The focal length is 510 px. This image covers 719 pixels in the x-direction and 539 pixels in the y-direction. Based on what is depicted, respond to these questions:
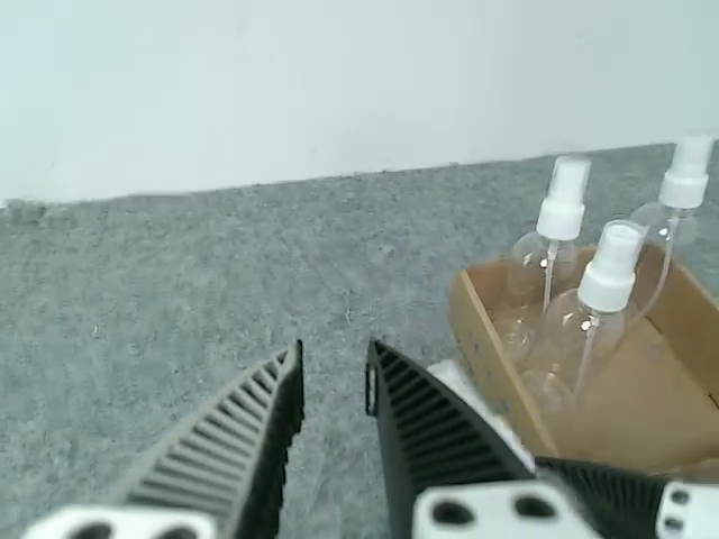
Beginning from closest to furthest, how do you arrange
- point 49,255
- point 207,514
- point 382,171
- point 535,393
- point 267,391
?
1. point 207,514
2. point 267,391
3. point 535,393
4. point 49,255
5. point 382,171

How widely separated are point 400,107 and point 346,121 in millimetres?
48

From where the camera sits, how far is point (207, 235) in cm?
39.3

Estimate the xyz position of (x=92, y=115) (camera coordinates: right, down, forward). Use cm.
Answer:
(-20.7, -12.4, 39.5)

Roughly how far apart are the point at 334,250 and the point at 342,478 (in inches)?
6.61

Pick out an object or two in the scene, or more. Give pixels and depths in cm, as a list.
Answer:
- box (489,349): 28.2 cm

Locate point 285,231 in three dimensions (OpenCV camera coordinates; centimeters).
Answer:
(-5.7, -3.4, 39.7)

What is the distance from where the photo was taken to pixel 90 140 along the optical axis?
16.00 inches

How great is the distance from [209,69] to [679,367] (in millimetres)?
389

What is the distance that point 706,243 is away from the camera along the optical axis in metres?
0.40

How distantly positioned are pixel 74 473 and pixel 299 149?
291mm

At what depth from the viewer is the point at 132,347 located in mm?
327

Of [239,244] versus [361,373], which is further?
[239,244]

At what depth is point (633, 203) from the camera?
42.9 cm

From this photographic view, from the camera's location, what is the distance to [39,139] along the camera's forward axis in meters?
0.40

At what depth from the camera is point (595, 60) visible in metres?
0.44

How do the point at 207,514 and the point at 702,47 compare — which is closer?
the point at 207,514

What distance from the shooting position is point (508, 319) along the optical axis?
336 millimetres
